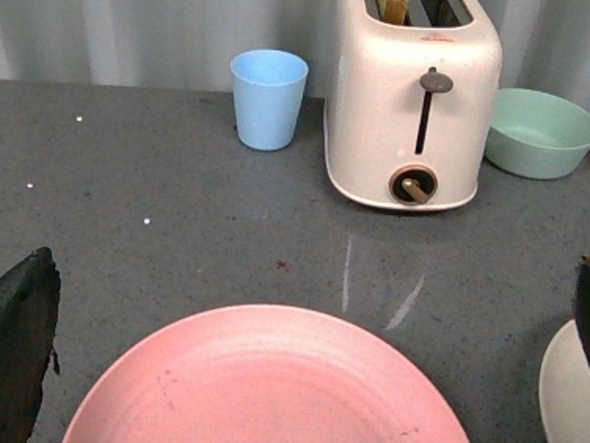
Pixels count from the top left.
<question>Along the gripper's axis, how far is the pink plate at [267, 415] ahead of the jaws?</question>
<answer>Approx. 0.172 m.</answer>
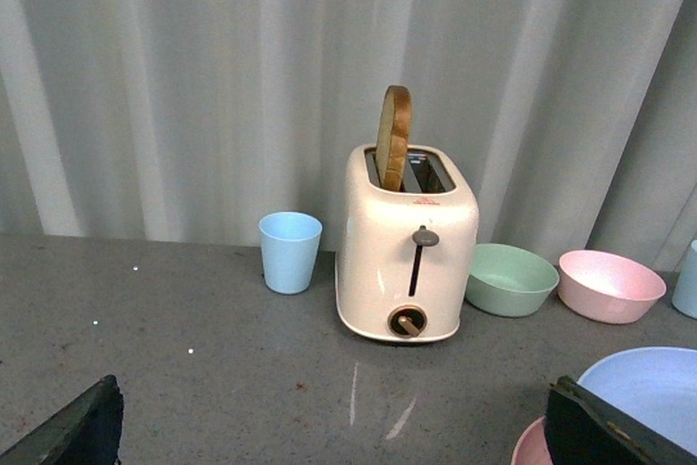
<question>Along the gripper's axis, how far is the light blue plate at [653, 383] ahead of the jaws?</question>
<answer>Approx. 0.248 m.</answer>
